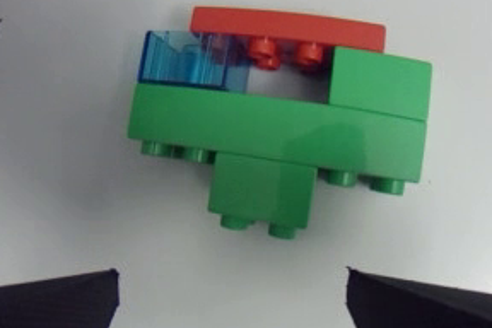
Of the large green brick at column 327, row 137 or the translucent blue brick at column 193, row 60, which one would someone be wrong to call the one on the right in this photo? the translucent blue brick
If a cursor moved straight across the picture from left to right, would it pass the large green brick at column 327, row 137 before the translucent blue brick at column 193, row 60? no
